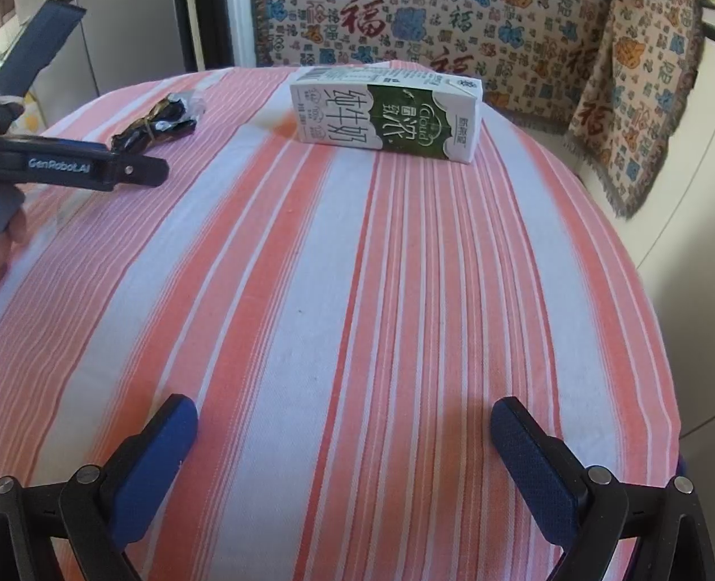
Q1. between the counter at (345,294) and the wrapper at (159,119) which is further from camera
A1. the wrapper

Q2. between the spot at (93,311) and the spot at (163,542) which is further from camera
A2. the spot at (93,311)

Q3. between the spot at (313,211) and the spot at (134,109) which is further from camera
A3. the spot at (134,109)

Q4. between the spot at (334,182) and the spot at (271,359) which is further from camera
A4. the spot at (334,182)

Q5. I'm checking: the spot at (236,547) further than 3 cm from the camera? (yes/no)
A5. yes

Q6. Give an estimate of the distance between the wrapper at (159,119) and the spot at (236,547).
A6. 26.4 cm

